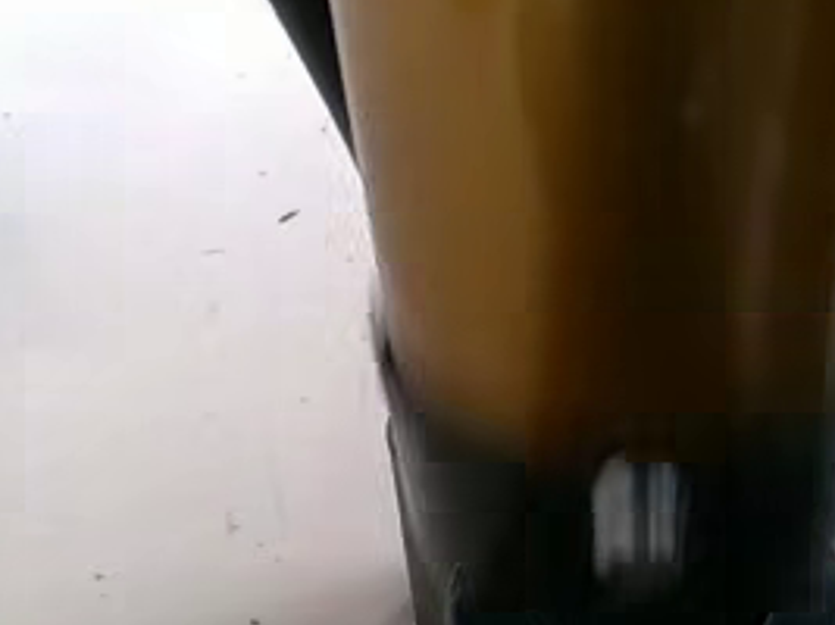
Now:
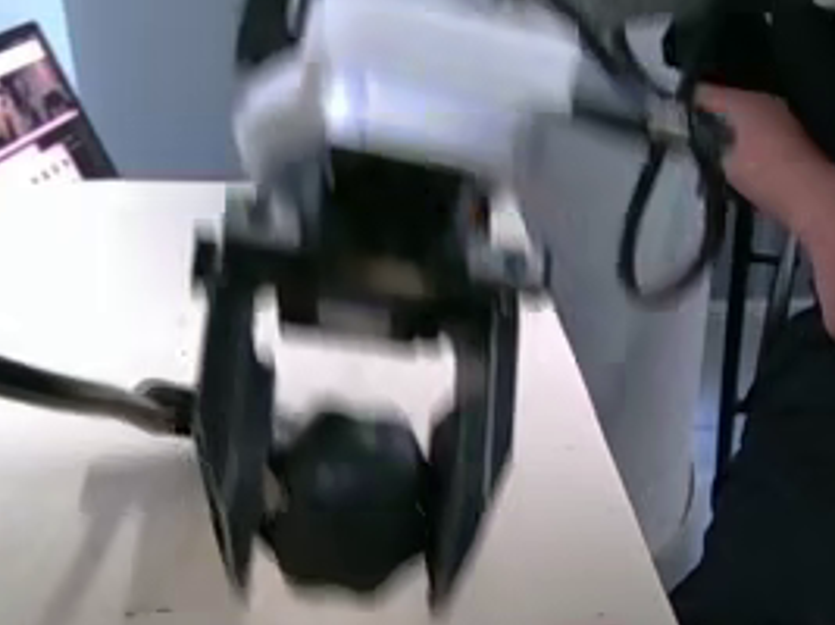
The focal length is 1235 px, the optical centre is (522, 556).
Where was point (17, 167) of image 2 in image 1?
out of view
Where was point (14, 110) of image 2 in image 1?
out of view
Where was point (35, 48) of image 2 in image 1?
out of view
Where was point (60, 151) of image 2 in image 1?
out of view
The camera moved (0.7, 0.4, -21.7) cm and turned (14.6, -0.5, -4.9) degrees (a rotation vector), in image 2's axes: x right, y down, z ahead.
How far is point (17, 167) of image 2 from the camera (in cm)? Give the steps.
In image 1: out of view, so can't triangulate
Depth ≈ 101.8 cm
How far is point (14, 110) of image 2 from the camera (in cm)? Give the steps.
In image 1: out of view, so can't triangulate
Depth ≈ 103.1 cm
